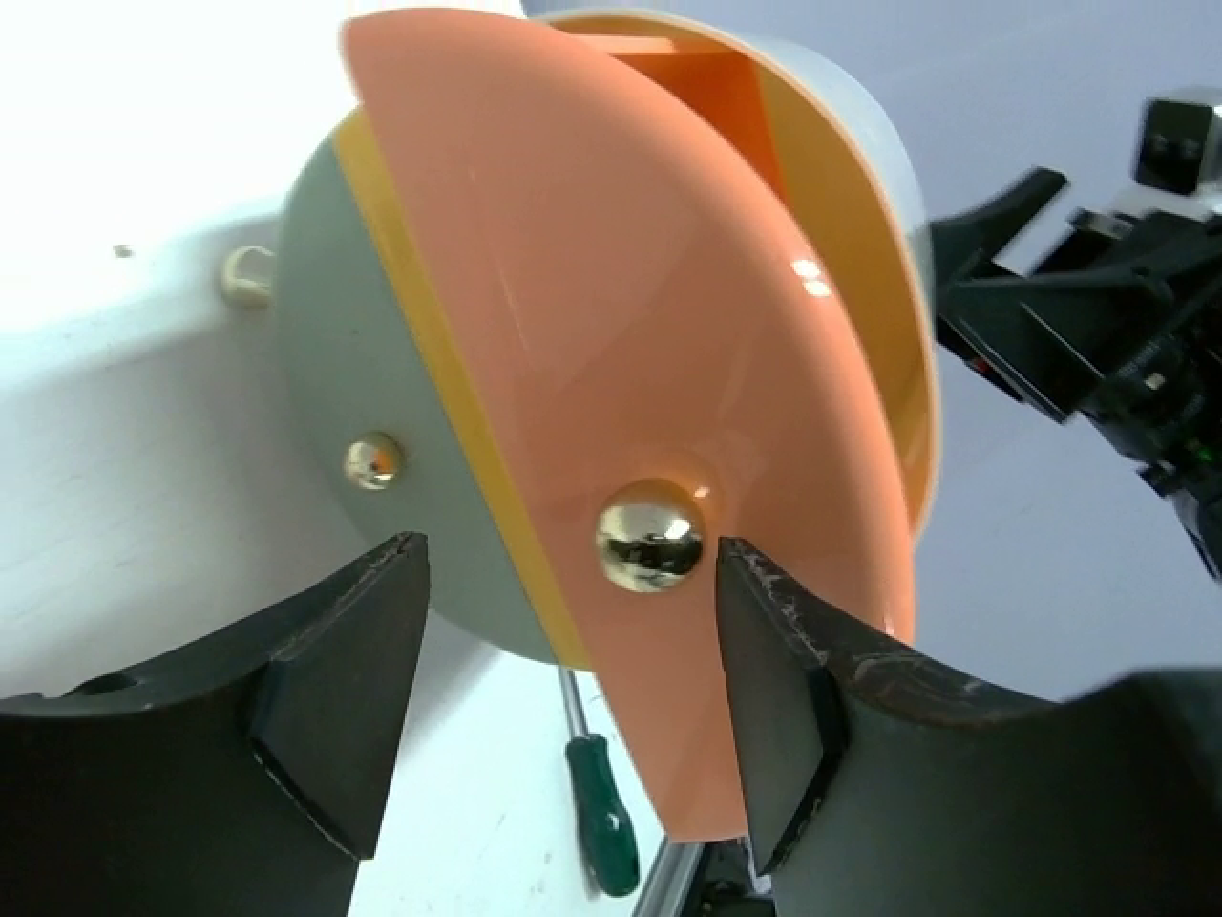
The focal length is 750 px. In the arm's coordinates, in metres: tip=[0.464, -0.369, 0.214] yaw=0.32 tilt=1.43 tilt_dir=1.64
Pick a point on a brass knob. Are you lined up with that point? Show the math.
Brass knob: pixel (652, 526)
Where the gripper would land, going straight down: (70, 633)
Offset right in the picture: about 0.006 m
Offset up in the picture: about 0.003 m
Picture right, in the arm's axes = (cos(yaw), sin(yaw)) = (cos(0.32), sin(0.32)) = (0.949, 0.315)
Picture up, in the arm's axes = (-sin(yaw), cos(yaw)) = (-0.315, 0.949)
Move = offset right * picture right + offset up * picture up = 0.006 * (0.949, 0.315) + 0.003 * (-0.315, 0.949) = (0.005, 0.005) m
Goal = tip + move = (0.464, -0.369) + (0.005, 0.005) = (0.469, -0.364) m
Distance to move = sqrt(0.005^2 + 0.005^2) = 0.007 m
Lined up (within 0.02 m)? 0.007 < 0.02, so yes
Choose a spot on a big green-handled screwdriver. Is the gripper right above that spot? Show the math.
Big green-handled screwdriver: pixel (604, 826)
Where the gripper would land, going straight down: (70, 633)
Offset right in the picture: about 0.321 m
Offset up in the picture: about -0.068 m
Picture right, in the arm's axes = (cos(yaw), sin(yaw)) = (cos(0.32), sin(0.32)) = (0.949, 0.315)
Picture up, in the arm's axes = (-sin(yaw), cos(yaw)) = (-0.315, 0.949)
Move = offset right * picture right + offset up * picture up = 0.321 * (0.949, 0.315) + (-0.068) * (-0.315, 0.949) = (0.326, 0.037) m
Goal = tip + move = (0.464, -0.369) + (0.326, 0.037) = (0.790, -0.332) m
Distance to move = sqrt(0.326^2 + 0.037^2) = 0.328 m
Lined up (within 0.02 m)? 0.328 >= 0.02, so no
